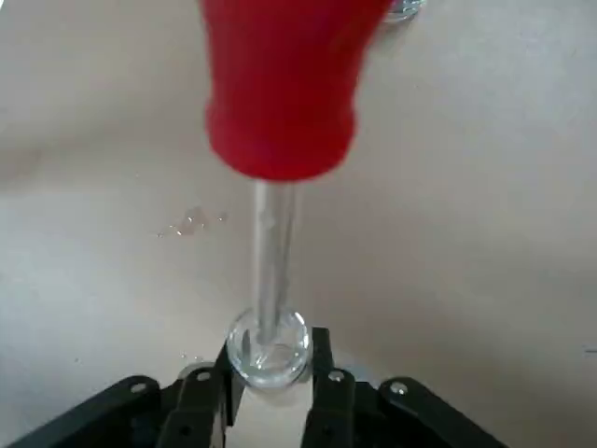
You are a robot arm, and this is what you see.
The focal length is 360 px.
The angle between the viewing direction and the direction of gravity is 10°.
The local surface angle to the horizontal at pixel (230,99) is 40°.
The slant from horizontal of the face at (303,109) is 51°.
